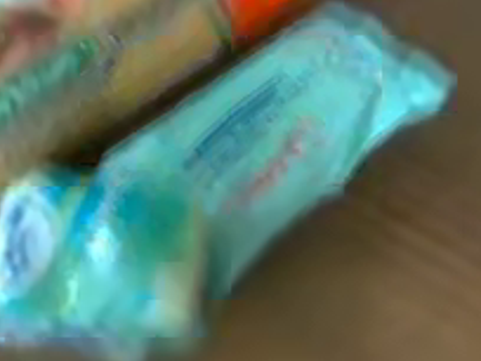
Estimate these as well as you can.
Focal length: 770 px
**Camera-to-teal packet located at (208, 182) range?
(A) 19 inches
(B) 12 inches
(C) 7 inches
(D) 32 inches**
B

**Work out how far the point at (137, 102) is from the camera's viewpoint.
(A) 129 inches
(B) 13 inches
(C) 60 inches
(D) 28 inches**
B

**What is the Euclidean distance between the teal packet located at (208, 182) and the point at (408, 296)?
(A) 4 inches
(B) 7 inches**
A

**Compute the norm of the vector from the point at (137, 102) to the point at (451, 258).
(A) 2 inches
(B) 3 inches
(C) 6 inches**
C

**Is the point at (451, 258) out past 25 inches from the camera?
(A) Yes
(B) No**
B

**How far back from the lens is the point at (408, 296)?
(A) 53 inches
(B) 12 inches
(C) 6 inches
(D) 25 inches**
B

**What is the distance between the camera and the point at (356, 77)?
(A) 12 inches
(B) 6 inches**
A

**In this photo, does the point at (286, 100) lie less than 7 inches from the point the shot was taken from?
(A) No
(B) Yes**
A

